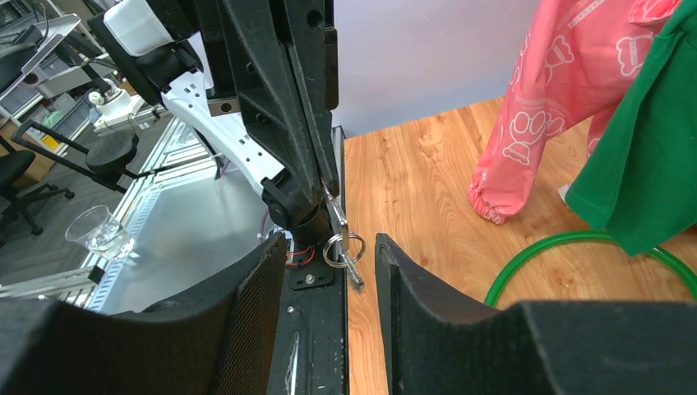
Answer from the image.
Q: How far away from the viewer does the spot at pixel (124, 238) sit?
(A) 45.6 cm
(B) 28.8 cm
(C) 18.2 cm
(D) 72.3 cm
A: (D) 72.3 cm
Q: What's farther from the viewpoint: the spot at pixel (444, 252) or the spot at pixel (212, 178)?
(A) the spot at pixel (212, 178)
(B) the spot at pixel (444, 252)
A: (A) the spot at pixel (212, 178)
Q: Distance of the spot at pixel (546, 111) from the lens?
(A) 147.9 cm
(B) 36.8 cm
(C) 296.8 cm
(D) 73.7 cm
A: (B) 36.8 cm
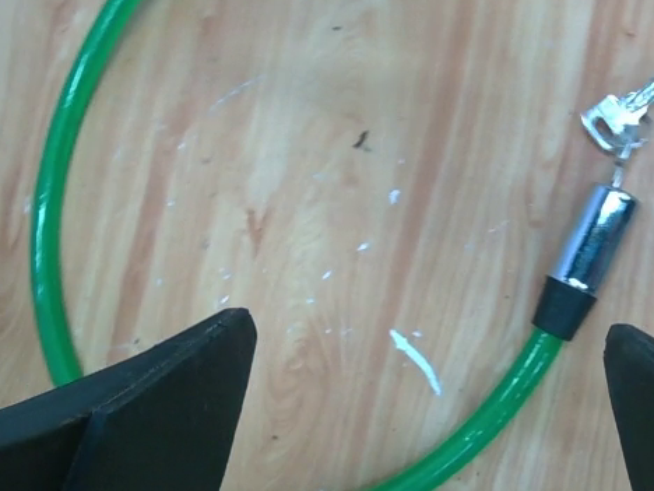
Q: How far away from the viewer does the spot at pixel (192, 148) sit?
(A) 31.7 cm
(B) 15.7 cm
(C) 63.9 cm
(D) 128.7 cm
A: (A) 31.7 cm
Q: What's farther from the viewpoint: the spot at pixel (589, 67) or the spot at pixel (282, 290)?
(A) the spot at pixel (589, 67)
(B) the spot at pixel (282, 290)
A: (B) the spot at pixel (282, 290)
Q: Distance of the spot at pixel (301, 37) from the lens?
(A) 119.0 cm
(B) 29.5 cm
(C) 59.3 cm
(D) 238.7 cm
A: (B) 29.5 cm
